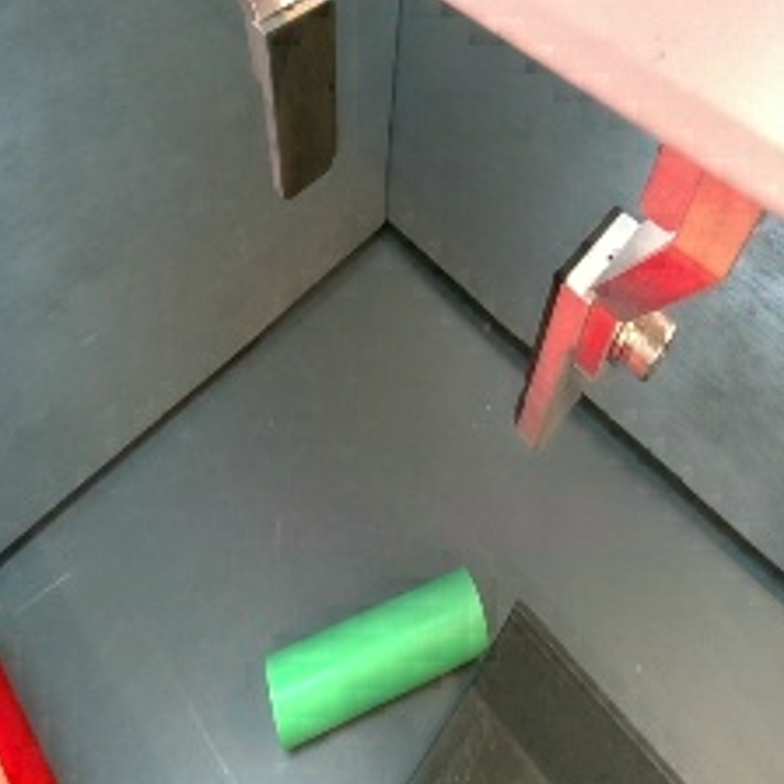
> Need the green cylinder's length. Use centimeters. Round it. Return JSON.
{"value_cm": 10}
